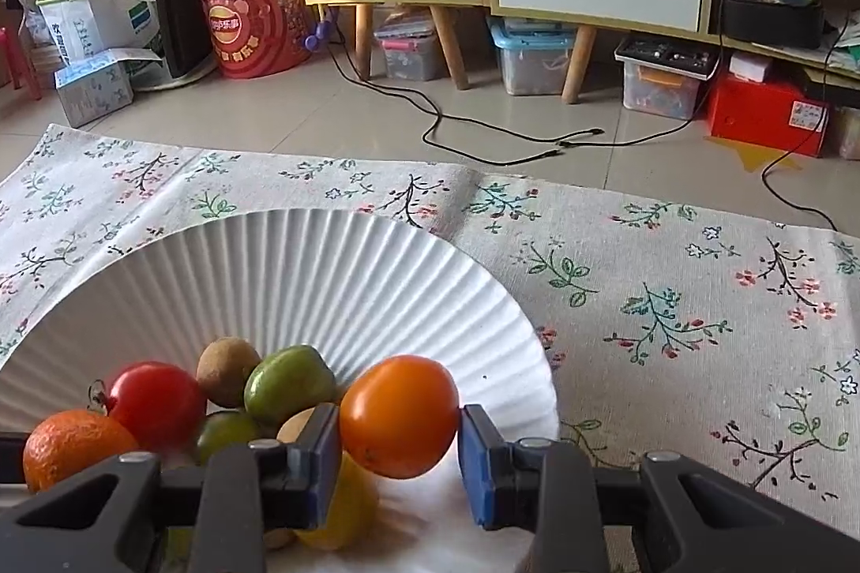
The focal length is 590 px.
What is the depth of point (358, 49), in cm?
117.9
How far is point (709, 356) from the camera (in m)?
0.219
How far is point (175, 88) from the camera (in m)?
1.347
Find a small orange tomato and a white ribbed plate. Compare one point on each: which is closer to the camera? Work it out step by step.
Small orange tomato: pixel (400, 414), depth ~ 13.7 cm
White ribbed plate: pixel (365, 290), depth ~ 23.3 cm
Depths: 13.7 < 23.3
Answer: small orange tomato
